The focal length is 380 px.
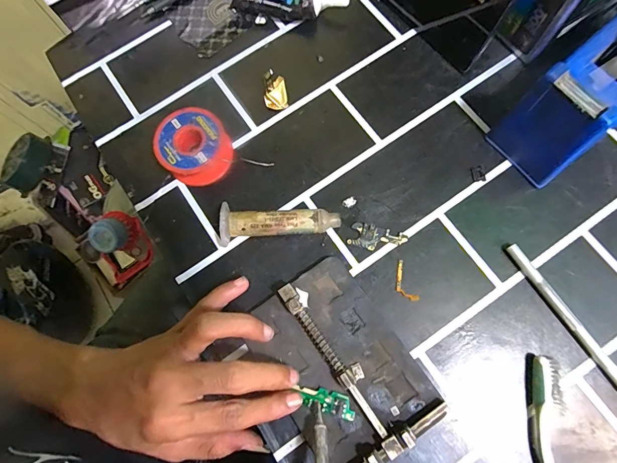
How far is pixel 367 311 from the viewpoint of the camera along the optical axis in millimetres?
265

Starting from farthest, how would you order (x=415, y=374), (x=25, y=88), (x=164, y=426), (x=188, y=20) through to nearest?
1. (x=25, y=88)
2. (x=188, y=20)
3. (x=415, y=374)
4. (x=164, y=426)

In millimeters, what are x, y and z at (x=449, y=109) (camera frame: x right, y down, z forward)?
(117, -100, 309)

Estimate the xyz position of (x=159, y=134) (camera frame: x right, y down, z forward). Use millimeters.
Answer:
(-114, -74, 287)

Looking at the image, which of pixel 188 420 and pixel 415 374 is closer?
pixel 188 420

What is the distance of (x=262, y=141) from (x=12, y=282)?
0.885 m

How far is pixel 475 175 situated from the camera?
0.960 ft

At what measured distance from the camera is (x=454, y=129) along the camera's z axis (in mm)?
305

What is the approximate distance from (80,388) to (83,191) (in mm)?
882

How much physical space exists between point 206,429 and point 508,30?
0.369m

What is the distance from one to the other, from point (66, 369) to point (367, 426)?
0.215m

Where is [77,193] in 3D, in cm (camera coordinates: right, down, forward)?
(-60.9, -10.1, 98.9)

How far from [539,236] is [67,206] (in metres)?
1.094

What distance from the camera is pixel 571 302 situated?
267mm

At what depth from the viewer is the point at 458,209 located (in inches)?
11.28

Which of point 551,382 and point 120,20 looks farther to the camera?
point 120,20

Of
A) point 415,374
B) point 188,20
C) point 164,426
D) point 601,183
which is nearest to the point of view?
point 164,426

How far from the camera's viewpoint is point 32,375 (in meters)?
0.271

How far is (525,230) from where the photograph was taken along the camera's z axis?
0.921 feet

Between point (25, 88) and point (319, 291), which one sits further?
point (25, 88)

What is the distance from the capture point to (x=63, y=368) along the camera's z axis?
27.1 cm

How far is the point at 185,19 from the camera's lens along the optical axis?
34.2 centimetres

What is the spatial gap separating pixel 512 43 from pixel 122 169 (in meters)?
0.340
